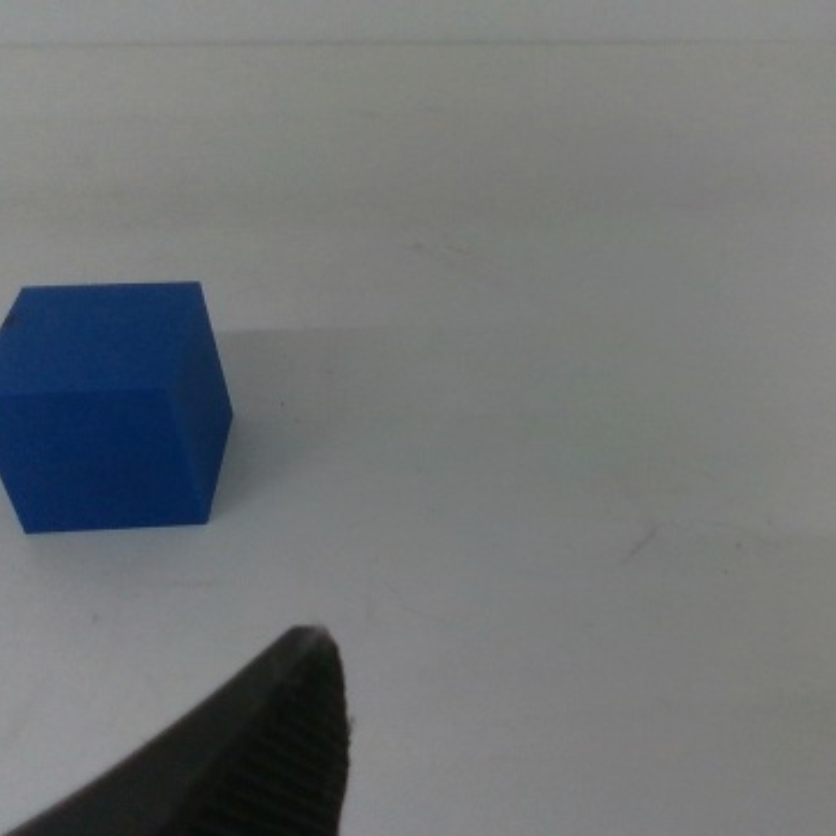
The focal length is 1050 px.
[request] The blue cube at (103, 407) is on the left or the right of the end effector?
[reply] It's left for the blue cube at (103, 407).
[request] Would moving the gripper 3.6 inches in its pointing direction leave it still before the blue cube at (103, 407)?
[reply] Yep.
